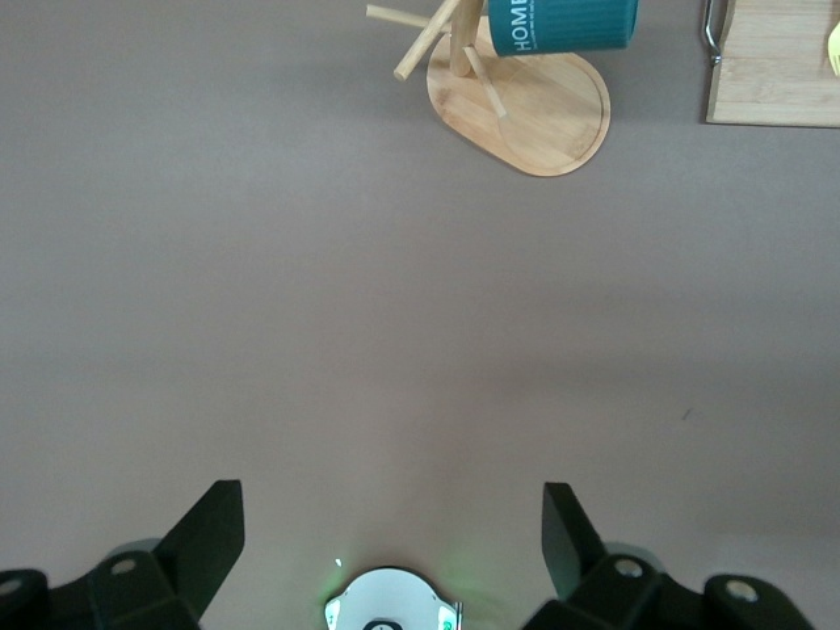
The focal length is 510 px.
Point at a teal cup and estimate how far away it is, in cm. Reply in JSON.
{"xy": [526, 26], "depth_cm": 35.4}
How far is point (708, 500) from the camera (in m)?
0.69
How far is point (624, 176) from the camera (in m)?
0.60
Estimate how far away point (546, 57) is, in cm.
57.0
